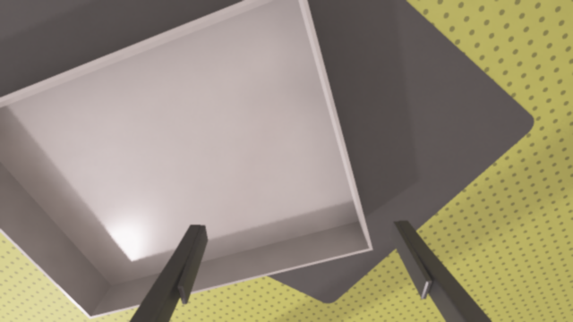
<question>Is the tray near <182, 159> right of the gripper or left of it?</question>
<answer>Left</answer>
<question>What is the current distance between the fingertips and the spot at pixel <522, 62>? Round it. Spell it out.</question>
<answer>Twenty centimetres</answer>
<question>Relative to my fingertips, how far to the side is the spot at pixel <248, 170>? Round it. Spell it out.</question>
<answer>Four centimetres left</answer>
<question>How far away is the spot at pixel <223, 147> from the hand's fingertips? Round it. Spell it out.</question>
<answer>Eleven centimetres</answer>
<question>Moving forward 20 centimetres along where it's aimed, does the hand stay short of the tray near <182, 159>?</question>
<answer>No</answer>
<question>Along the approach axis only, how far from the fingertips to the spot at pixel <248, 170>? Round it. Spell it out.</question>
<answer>Nine centimetres</answer>
